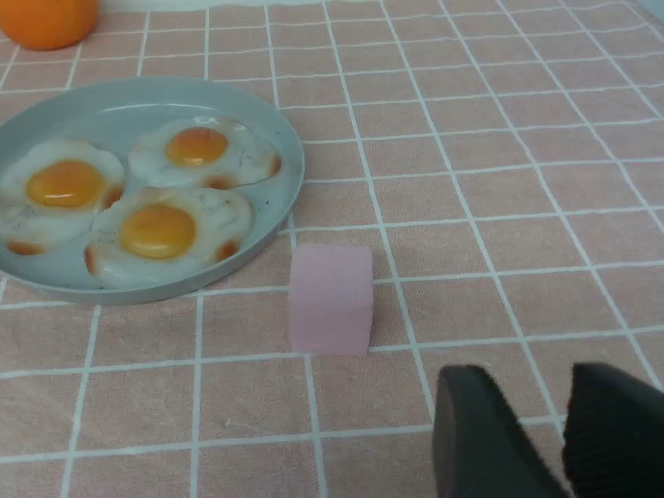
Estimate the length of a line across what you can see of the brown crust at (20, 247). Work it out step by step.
True size ≈ 1.8 cm
Endpoints: (7, 245), (43, 252)
Size in the image = sqrt((43 - 7)^2 + (252 - 245)^2) = 37 px
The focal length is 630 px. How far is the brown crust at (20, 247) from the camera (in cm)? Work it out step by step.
Distance from the camera = focal length * true size / size in the image = 630 * 1.8 / 37 = 30.6 cm
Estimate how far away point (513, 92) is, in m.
0.417
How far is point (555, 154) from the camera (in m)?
0.368
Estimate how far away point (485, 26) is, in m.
0.483
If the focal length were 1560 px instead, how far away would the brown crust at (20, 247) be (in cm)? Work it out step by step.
Distance from the camera = focal length * true size / size in the image = 1560 * 1.8 / 37 = 75.9 cm
